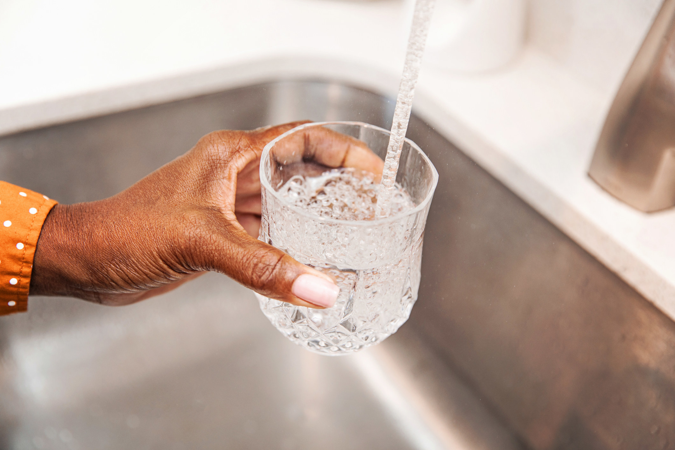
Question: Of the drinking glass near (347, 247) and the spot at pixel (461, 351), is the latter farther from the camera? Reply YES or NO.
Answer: YES

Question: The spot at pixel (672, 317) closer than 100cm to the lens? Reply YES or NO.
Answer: YES

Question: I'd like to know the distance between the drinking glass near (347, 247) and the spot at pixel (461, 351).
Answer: The distance separating the drinking glass near (347, 247) and the spot at pixel (461, 351) is roughly 19.7cm.

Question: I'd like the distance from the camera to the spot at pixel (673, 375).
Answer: From the lens, the spot at pixel (673, 375) is about 42.3cm away.

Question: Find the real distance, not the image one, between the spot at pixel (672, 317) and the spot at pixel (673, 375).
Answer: The segment joining the spot at pixel (672, 317) and the spot at pixel (673, 375) has a length of 3.5cm.

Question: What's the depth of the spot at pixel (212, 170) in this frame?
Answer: The estimated depth of the spot at pixel (212, 170) from the camera is 41.8cm.

